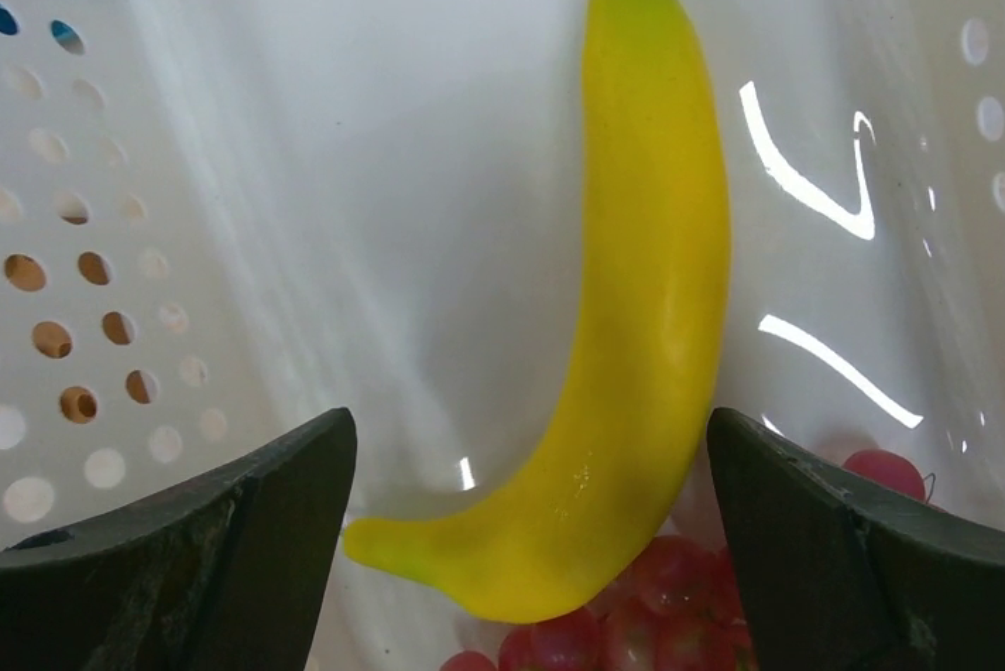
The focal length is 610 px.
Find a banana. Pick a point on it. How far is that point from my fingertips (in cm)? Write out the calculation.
Where the fingertips would meet: pixel (531, 420), depth ≈ 14.9 cm
Banana: pixel (524, 554), depth ≈ 13.4 cm
Forward = object depth - fingertip depth = 13.4 - 14.9 = -1.5 cm
Right of the fingertips ≈ -0.1 cm
Down from the fingertips ≈ 2.8 cm
Total distance = √(forward² + right² + down²) = √((-1.5)² + (-0.1)² + 2.8²) = 3.2 cm
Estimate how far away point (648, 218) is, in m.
0.12
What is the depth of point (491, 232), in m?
0.16
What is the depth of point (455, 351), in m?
0.17
